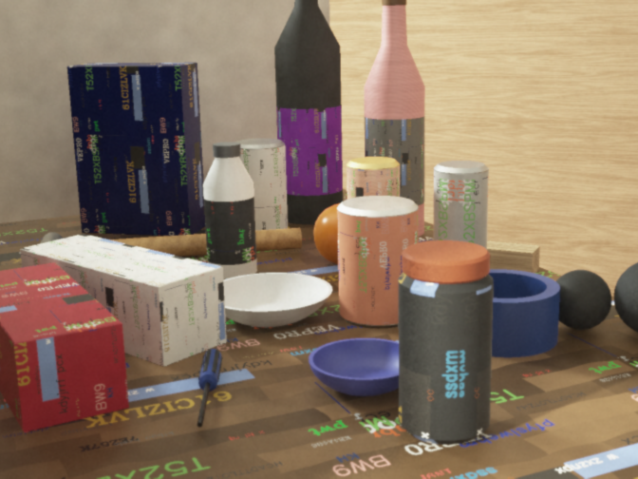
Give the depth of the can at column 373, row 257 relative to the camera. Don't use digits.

thirty-two inches

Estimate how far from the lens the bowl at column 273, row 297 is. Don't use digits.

thirty-six inches

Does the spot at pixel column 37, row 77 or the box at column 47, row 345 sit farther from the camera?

the spot at pixel column 37, row 77

